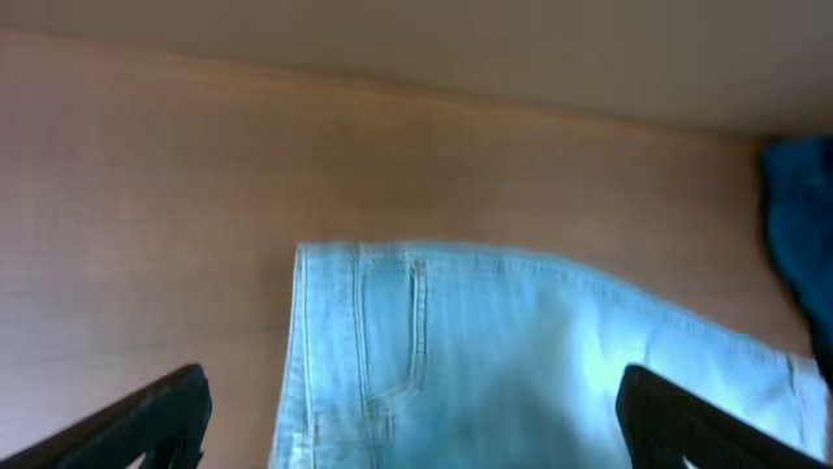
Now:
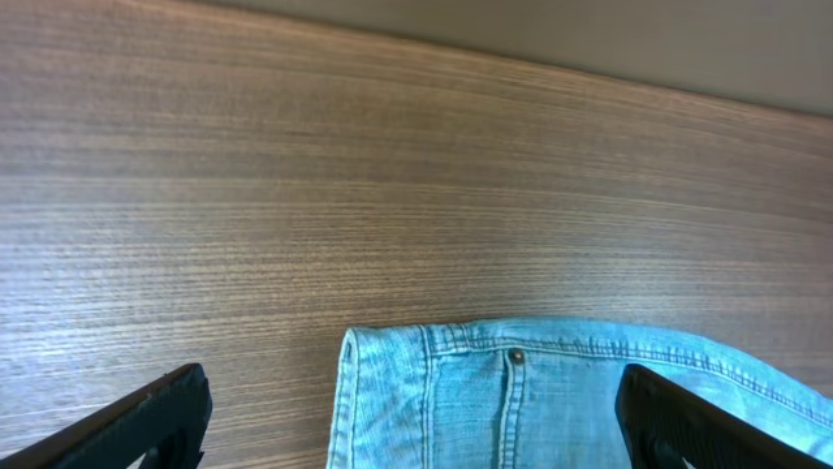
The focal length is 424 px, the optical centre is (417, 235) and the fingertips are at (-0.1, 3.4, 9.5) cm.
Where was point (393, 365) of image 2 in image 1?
[331, 271]
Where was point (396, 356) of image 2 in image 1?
[333, 265]
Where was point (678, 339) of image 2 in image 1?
[542, 257]
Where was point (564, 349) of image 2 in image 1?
[456, 263]
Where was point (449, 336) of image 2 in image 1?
[370, 249]
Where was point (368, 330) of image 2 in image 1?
[313, 244]
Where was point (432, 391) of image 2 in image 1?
[360, 289]
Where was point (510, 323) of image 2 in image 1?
[415, 243]
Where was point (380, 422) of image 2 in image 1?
[323, 310]
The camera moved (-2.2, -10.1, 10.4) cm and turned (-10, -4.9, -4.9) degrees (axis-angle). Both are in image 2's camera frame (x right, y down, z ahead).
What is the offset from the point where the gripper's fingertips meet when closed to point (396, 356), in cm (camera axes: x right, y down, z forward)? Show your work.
Match in image 1: (333, 265)
Lens distortion: small
Corrected for the turn = (333, 265) rotated by (10, 4.9, 4.9) degrees = (371, 185)
Parallax in y = 185 - 356 = -171 px
Pixels from centre = 185 - 235 = -50 px
Depth = (focal length · move down - pixels from centre · move ahead) / parallax = (424 · (-10.1) - (-50) · 10.4) / (-171) = (-4282.4 - (-520)) / (-171) = -3762.4 / (-171) = 22.0 cm
Right of the camera = (x - centre x) · depth / focal length = (396 - 417) · 22.0 / 424 = -1.1 cm
Down from the camera = (y - centre y) · depth / focal length = (356 - 235) · 22.0 / 424 = 6.3 cm
From the fingertips = (right, down, depth) - fingertips = (-1.1, 6.3, 22.0) - (-0.1, 3.4, 9.5) = (-1.0, 2.9, 12.5) cm
If I closed now, would that point be between the fingertips? no
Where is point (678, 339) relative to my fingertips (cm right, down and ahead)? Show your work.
Match in image 1: (542, 257)
Lens distortion: small
Corrected for the turn = (542, 257) rotated by (10, 4.9, 4.9) degrees = (584, 195)
Parallax in y = 195 - 339 = -144 px
Pixels from centre = 195 - 235 = -40 px
Depth = (focal length · move down - pixels from centre · move ahead) / parallax = (424 · (-10.1) - (-40) · 10.4) / (-144) = (-4282.4 - (-416)) / (-144) = -3866.4 / (-144) = 26.9 cm
Right of the camera ≈ 16.8 cm
Down from the camera ≈ 6.6 cm
From the fingertips = (right, down, depth) - fingertips = (16.8, 6.6, 26.9) - (-0.1, 3.4, 9.5) = (16.9, 3.2, 17.4) cm
If I closed now, would that point be between the fingertips? no
